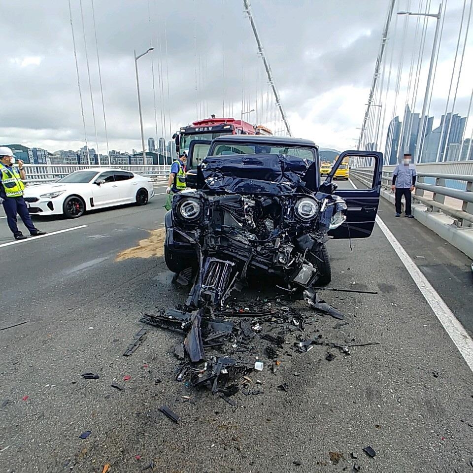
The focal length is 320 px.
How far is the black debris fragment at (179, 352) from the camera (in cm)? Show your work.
Edges: (178, 344), (180, 360)
Real size ≈ 13.9 cm
Apparent size = √((180 − 178)² + (360 − 344)²) = 16 px
Depth = focal length × real size / apparent size = 320 × 13.9 / 16 = 278.0 cm
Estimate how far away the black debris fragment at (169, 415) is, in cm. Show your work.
Edges: (159, 406), (178, 422)
Real size ≈ 16.2 cm
Apparent size = √((178 − 159)² + (422 − 406)²) = 25 px
Depth = focal length × real size / apparent size = 320 × 16.2 / 25 = 207.4 cm
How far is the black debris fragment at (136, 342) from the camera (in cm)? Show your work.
Edges: (147, 329), (124, 356)
Real size ≈ 32.7 cm
Apparent size = √((147 − 124)² + (356 − 329)²) = 35 px
Depth = focal length × real size / apparent size = 320 × 32.7 / 35 = 299.0 cm
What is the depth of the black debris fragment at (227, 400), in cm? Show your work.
Edges: (219, 393), (236, 406)
Real size ≈ 14.4 cm
Apparent size = √((236 − 219)² + (406 − 393)²) = 21 px
Depth = focal length × real size / apparent size = 320 × 14.4 / 21 = 219.4 cm
